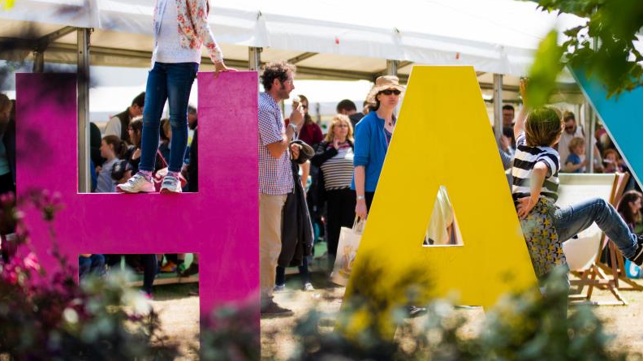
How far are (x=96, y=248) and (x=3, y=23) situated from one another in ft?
13.0

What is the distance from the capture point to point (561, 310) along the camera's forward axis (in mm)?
2008

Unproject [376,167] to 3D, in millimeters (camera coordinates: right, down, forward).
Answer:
(418, -99, 7838)

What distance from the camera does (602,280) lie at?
9.72 meters

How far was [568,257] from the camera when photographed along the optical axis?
8.77 m

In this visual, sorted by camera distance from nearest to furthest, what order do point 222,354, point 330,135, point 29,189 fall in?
1. point 222,354
2. point 29,189
3. point 330,135

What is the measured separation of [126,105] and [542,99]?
14.7 m

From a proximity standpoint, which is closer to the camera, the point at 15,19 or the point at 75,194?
the point at 75,194

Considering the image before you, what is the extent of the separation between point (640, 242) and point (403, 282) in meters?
4.19

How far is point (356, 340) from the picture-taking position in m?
1.80

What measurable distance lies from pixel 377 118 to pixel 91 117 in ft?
27.3

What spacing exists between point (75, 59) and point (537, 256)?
4155 mm

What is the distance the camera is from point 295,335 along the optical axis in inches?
72.6

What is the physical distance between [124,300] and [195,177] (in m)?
6.23

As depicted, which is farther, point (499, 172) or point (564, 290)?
point (499, 172)

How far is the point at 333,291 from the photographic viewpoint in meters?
2.06

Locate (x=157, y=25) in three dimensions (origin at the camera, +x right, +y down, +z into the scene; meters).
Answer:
(-0.88, -0.83, 5.59)

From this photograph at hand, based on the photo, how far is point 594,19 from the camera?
1.54m

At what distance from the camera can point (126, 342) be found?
6.24ft

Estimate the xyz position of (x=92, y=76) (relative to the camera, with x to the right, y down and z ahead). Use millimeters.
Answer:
(-511, -233, 2347)

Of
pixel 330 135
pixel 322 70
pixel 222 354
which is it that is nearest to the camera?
pixel 222 354

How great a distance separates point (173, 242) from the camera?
197 inches

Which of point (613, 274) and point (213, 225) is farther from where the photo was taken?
point (613, 274)
